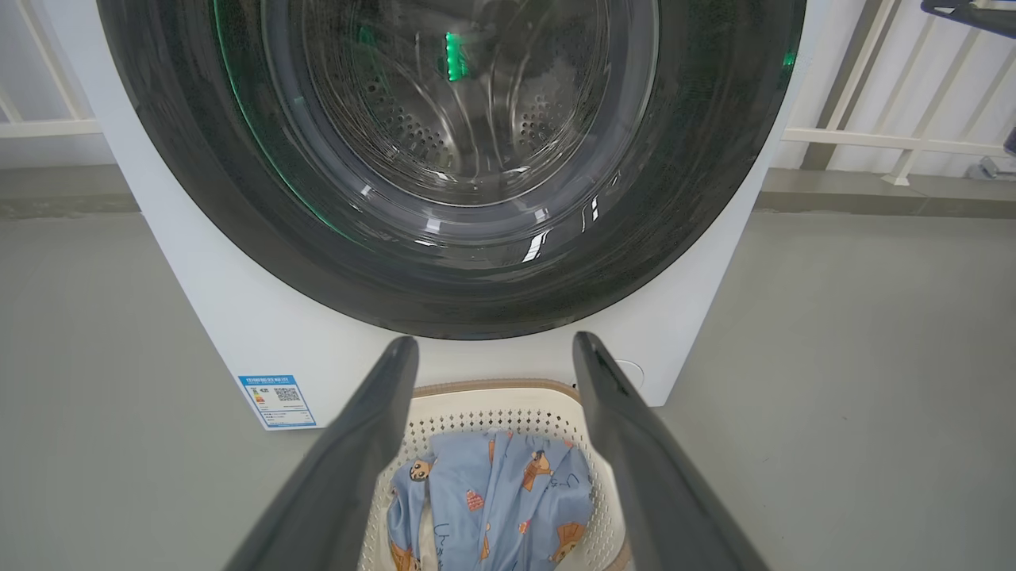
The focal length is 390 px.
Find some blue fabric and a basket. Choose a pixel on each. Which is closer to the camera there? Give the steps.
Blue fabric: at (506, 478), depth ≈ 40.7 cm
Basket: at (530, 407), depth ≈ 48.2 cm
Depths: 40.7 < 48.2
Closer to the camera: blue fabric
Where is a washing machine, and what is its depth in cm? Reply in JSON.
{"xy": [456, 173], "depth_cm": 39.3}
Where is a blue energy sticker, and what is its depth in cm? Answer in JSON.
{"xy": [273, 393], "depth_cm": 47.6}
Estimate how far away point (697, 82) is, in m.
0.290
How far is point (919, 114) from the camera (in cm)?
120.1
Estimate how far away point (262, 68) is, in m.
0.283
